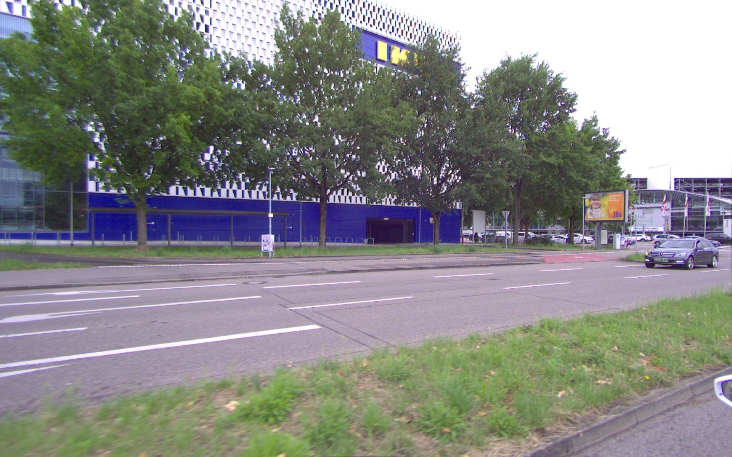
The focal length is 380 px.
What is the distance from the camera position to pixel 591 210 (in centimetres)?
3572

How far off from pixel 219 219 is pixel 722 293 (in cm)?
3497

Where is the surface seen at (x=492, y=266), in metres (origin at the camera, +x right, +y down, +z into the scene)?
(5.69, 1.54, 17.27)

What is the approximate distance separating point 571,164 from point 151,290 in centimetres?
3946

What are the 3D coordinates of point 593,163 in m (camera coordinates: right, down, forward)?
(23.17, -6.72, 38.76)

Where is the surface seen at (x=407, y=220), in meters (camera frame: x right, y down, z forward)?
(5.77, -1.58, 56.25)

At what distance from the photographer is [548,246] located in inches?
1313

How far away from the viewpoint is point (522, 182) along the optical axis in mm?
41723

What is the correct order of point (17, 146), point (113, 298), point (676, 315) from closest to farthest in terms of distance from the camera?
point (676, 315) < point (113, 298) < point (17, 146)

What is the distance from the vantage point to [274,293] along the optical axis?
8715mm

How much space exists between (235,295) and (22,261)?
36.5 feet

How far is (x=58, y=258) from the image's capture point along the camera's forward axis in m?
14.2

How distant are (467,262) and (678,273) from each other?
8.29 metres

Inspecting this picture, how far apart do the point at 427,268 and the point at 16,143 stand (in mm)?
19352

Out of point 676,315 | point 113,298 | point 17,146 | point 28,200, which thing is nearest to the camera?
point 676,315

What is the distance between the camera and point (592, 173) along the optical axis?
3933 centimetres

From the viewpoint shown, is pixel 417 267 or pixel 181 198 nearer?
pixel 417 267

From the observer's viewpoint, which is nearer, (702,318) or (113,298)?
(702,318)

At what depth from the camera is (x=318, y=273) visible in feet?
46.4

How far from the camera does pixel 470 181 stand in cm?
2971

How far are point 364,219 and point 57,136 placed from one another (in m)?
30.9

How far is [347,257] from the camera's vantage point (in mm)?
20021

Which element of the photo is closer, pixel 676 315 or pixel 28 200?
pixel 676 315
